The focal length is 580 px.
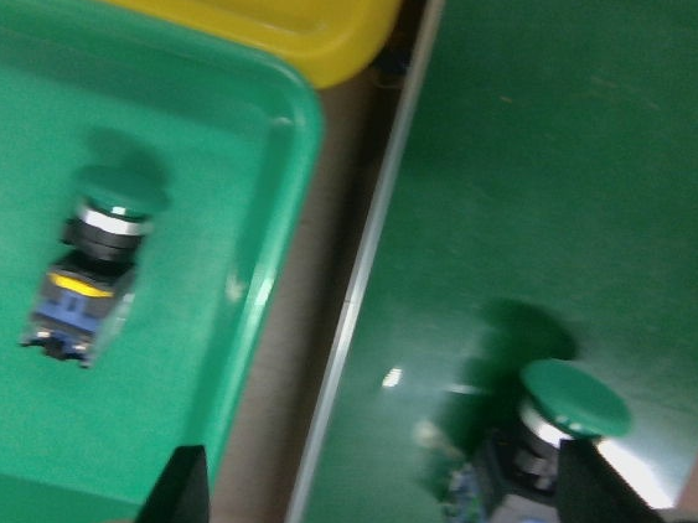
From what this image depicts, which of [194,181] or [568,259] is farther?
[194,181]

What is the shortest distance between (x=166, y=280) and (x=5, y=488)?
0.438 ft

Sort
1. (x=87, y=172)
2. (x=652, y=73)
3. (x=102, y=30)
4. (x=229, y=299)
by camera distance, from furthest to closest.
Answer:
(x=229, y=299) > (x=87, y=172) > (x=102, y=30) > (x=652, y=73)

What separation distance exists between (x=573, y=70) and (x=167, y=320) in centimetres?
20.1

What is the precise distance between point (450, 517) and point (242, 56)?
195 millimetres

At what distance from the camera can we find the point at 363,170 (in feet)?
0.866

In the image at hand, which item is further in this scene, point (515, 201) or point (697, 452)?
point (697, 452)

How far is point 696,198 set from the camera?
205 millimetres

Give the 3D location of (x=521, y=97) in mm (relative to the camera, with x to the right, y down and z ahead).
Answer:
(57, -55, 192)

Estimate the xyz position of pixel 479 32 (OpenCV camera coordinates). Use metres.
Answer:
(0.042, -0.074, 0.186)

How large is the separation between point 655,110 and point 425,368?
120 millimetres

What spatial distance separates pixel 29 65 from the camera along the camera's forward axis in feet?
0.770

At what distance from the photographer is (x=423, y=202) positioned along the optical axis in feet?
0.654

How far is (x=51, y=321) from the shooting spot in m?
0.231

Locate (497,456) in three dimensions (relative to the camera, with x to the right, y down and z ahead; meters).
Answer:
(0.053, 0.070, 0.210)

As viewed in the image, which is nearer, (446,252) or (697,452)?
(446,252)

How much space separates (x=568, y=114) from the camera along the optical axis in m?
0.195

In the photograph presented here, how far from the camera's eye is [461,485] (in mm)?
224

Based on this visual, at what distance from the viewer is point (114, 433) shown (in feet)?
0.932

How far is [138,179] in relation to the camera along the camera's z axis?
9.74 inches

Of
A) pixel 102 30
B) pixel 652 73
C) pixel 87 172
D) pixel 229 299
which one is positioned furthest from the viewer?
pixel 229 299

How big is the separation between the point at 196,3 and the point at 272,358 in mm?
165

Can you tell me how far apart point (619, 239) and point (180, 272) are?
184 millimetres
